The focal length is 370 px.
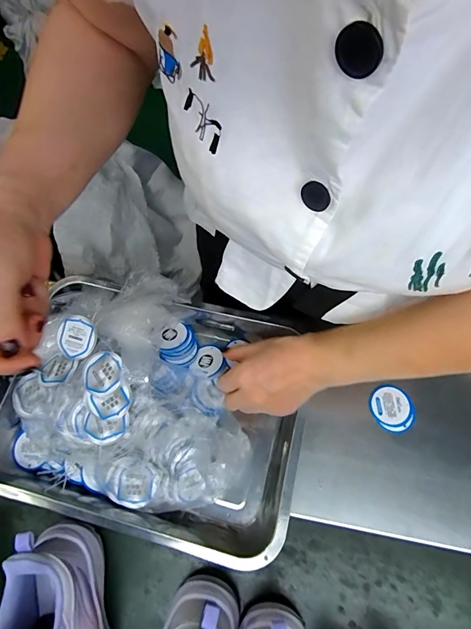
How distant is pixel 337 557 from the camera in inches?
16.15

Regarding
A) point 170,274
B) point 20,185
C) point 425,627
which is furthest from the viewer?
point 170,274

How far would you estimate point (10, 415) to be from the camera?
0.442m

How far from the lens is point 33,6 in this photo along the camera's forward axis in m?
1.441

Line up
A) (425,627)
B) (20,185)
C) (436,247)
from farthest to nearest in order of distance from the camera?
(425,627) > (20,185) > (436,247)

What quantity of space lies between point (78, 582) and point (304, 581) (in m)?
0.237

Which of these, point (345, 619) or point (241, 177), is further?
point (345, 619)

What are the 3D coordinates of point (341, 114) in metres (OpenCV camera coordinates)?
(0.042, -0.079, 0.146)

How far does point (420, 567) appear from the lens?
0.402m

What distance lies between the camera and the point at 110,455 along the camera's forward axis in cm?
39.5

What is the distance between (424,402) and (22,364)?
431 mm

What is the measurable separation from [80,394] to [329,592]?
0.347m

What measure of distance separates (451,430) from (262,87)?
1.424 ft

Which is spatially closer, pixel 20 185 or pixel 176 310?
pixel 20 185

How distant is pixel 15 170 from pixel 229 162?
0.156m

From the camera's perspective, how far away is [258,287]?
1.248 feet

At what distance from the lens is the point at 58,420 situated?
15.46 inches

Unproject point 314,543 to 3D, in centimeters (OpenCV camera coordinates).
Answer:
(8.9, 25.7, 41.4)

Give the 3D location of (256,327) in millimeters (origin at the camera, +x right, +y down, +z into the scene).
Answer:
(28, 17, 486)

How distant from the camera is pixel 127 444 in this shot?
396 mm

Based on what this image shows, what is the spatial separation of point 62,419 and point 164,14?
14.48 inches

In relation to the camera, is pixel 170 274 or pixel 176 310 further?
pixel 170 274

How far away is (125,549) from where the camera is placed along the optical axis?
1.396 feet
